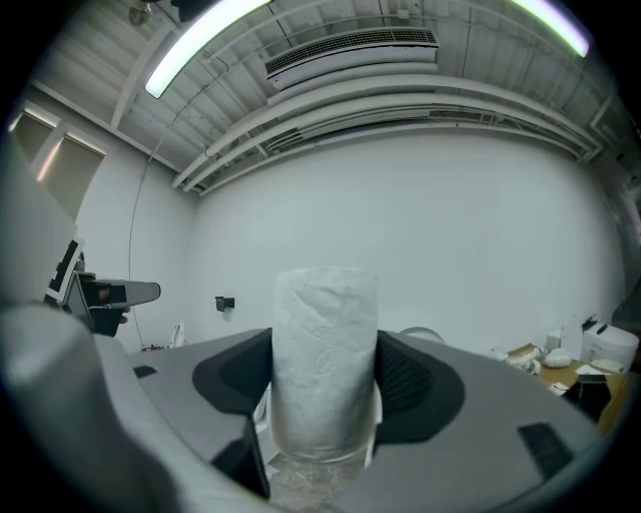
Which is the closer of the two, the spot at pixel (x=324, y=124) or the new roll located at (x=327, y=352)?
Of the spot at pixel (x=324, y=124) and the new roll located at (x=327, y=352), the camera is closer to the new roll located at (x=327, y=352).

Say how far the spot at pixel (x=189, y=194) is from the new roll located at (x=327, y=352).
From the spot at pixel (x=189, y=194) to the new roll located at (x=327, y=352) it is 2.932 meters.

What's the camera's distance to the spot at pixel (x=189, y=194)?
Along the camera's viewing axis, the spot at pixel (x=189, y=194) is 1.850 meters out.

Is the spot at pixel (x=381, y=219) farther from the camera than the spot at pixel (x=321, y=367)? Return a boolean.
True

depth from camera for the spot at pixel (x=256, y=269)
From the lens, the spot at pixel (x=256, y=269) is about 1.253 meters away.

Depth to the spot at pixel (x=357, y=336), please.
From where the picture was taken, the spot at pixel (x=357, y=336) is about 0.075 meters away.

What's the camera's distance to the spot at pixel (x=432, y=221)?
Relative to the camera, the spot at pixel (x=432, y=221) sits at a depth of 0.868 meters.

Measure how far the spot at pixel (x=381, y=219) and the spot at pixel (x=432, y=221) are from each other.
As the crow flies, the spot at pixel (x=381, y=219) to the spot at pixel (x=432, y=221) is 0.350 meters.

